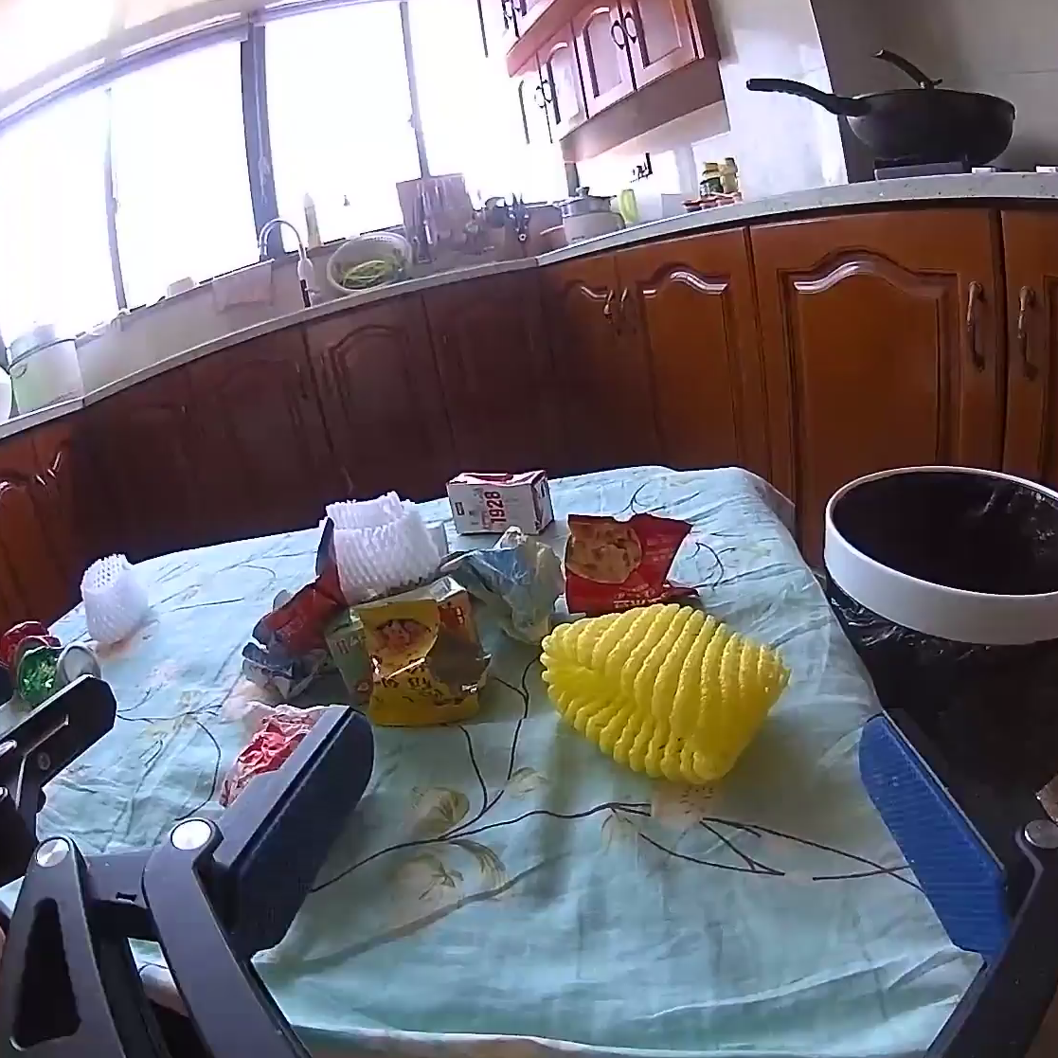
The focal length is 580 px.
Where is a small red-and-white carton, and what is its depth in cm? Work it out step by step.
Pixel: (487, 501)
Edge pixels: (450, 505), (551, 501)
Size in pixels = √((551 - 450)² + (505 - 501)²) = 101 px
True size ≈ 9.2 cm
Depth = focal length × true size / size in pixels = 580 × 9.2 / 101 = 52.8 cm
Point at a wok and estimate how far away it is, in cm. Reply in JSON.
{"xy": [919, 125], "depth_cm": 66.5}
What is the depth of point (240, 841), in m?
0.065
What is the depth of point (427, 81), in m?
1.801
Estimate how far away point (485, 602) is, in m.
0.351
